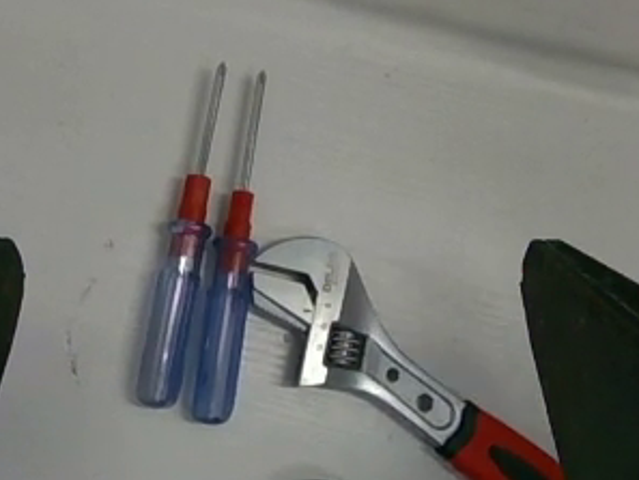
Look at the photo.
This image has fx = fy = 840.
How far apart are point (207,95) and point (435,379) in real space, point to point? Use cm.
The Euclidean distance from point (207,95) to point (435,379) measures 17.4 cm.
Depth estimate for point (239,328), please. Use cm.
The range from the camera to point (239,328) is 37.8 cm.
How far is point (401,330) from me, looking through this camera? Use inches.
Measured from the camera, point (401,330) is 16.3 in away.
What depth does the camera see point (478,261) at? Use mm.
Relative to the camera, point (478,261) sits at a depth of 430 mm.
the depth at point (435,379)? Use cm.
The depth of point (435,379) is 40.9 cm.
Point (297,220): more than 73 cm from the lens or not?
nope
